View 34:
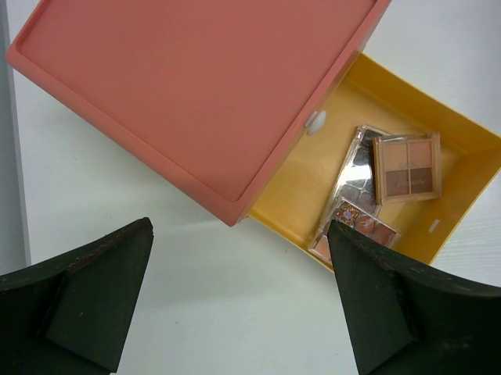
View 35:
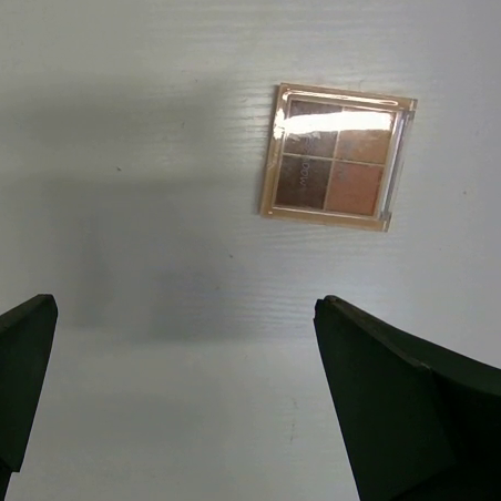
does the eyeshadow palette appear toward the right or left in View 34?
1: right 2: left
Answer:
1
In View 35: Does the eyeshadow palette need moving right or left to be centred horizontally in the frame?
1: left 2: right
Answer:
1
